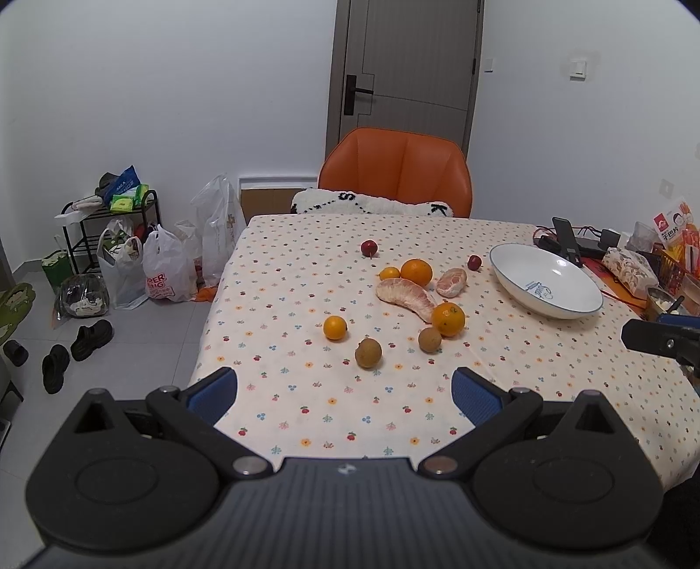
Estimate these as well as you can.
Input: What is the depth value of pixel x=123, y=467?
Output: 4.8 cm
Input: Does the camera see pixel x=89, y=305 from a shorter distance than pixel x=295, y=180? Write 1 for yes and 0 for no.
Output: 1
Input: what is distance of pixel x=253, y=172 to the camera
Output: 172.6 cm
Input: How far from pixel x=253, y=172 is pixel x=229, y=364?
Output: 166.5 cm
